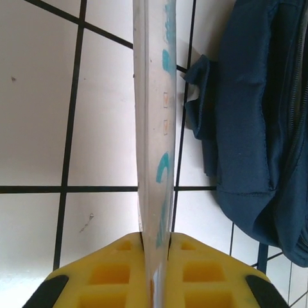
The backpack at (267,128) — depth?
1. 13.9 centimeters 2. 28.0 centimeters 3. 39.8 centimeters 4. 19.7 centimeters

4

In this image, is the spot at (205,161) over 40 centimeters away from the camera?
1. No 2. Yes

1

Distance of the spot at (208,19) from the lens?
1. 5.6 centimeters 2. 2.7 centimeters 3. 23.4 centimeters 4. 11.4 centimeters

3

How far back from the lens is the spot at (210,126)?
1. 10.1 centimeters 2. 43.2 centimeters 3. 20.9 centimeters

3

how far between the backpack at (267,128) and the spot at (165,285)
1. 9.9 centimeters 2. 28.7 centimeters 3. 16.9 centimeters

3

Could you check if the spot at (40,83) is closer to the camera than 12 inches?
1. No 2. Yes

2

